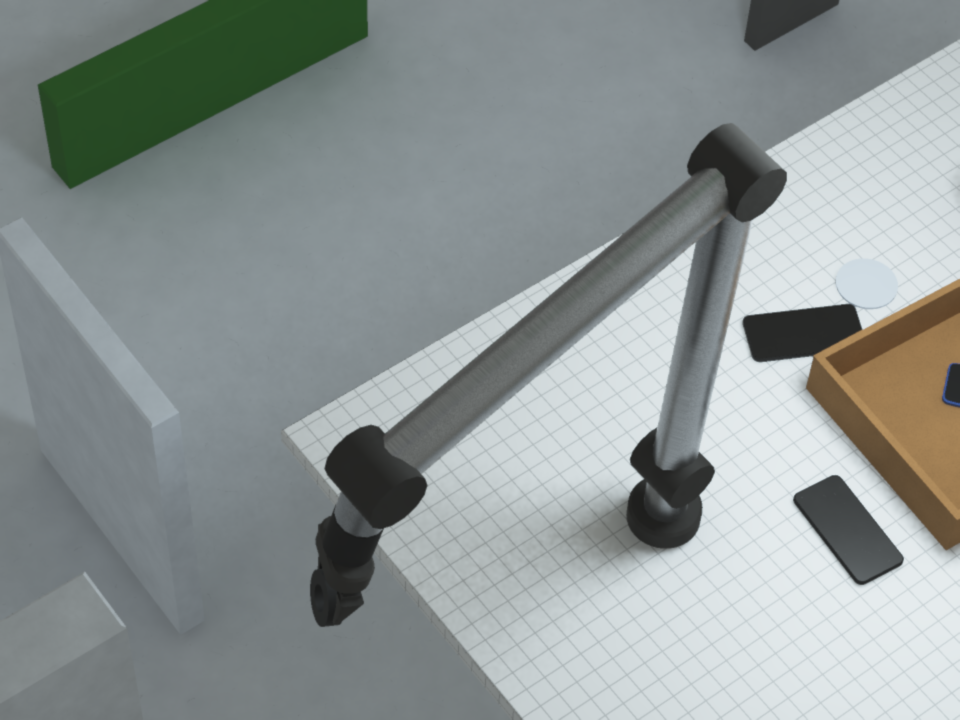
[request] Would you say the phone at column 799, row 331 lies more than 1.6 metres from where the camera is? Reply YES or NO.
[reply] YES.
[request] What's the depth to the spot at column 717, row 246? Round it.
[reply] 2.7 metres.
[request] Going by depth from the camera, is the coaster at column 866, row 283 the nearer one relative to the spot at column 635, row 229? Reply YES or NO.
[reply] NO.
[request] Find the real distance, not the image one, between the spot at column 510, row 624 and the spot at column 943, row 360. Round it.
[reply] 0.7 metres.
